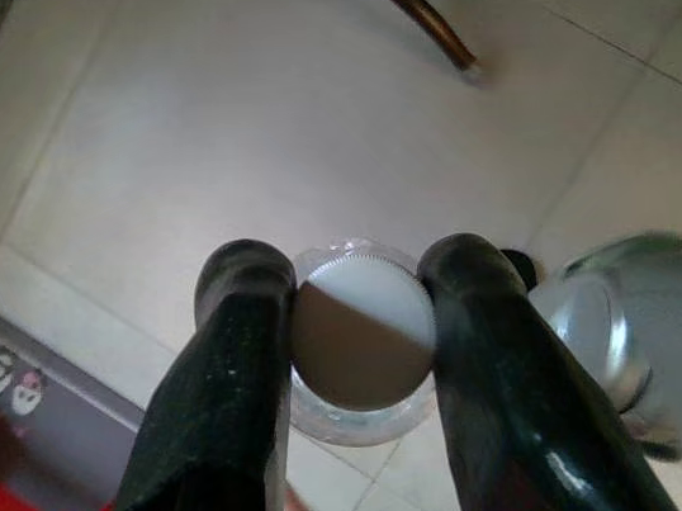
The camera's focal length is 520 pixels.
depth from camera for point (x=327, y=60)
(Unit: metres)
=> 0.611 metres.
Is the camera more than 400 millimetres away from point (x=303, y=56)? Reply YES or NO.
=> YES.
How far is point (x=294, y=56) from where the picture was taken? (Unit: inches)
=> 24.2 inches.
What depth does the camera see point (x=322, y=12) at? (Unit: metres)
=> 0.605 metres.
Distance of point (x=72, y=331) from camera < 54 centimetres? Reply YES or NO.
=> NO.
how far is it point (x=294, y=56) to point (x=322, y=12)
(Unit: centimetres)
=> 6.1 centimetres.
